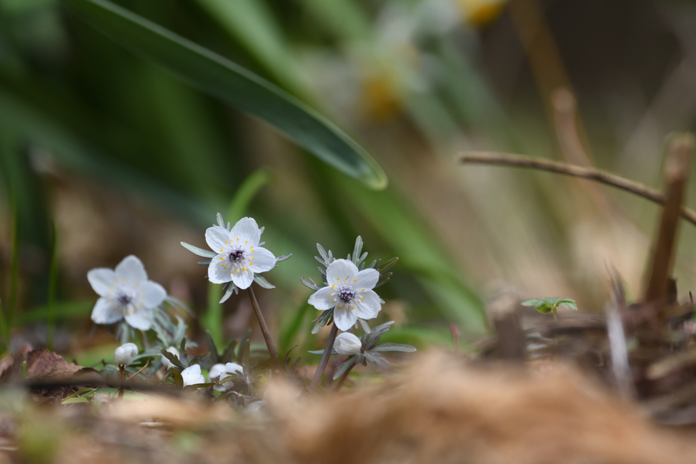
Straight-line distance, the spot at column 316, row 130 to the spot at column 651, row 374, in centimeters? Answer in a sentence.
Measured point to point, the spot at column 316, row 130 and the spot at column 651, row 374 are 14.3 cm apart.
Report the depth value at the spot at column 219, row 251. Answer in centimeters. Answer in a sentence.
The spot at column 219, row 251 lies at roughly 16.4 cm from the camera.
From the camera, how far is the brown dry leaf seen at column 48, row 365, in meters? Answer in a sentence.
Relative to the camera, the brown dry leaf seen at column 48, row 365 sits at a depth of 0.184 m.
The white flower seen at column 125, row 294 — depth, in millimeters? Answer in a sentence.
The white flower seen at column 125, row 294 is at a depth of 182 mm.
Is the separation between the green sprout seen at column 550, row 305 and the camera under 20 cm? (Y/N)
Y
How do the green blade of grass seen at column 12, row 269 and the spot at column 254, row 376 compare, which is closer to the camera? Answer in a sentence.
Comparing the green blade of grass seen at column 12, row 269 and the spot at column 254, row 376, the smaller distance from the camera belongs to the spot at column 254, row 376.
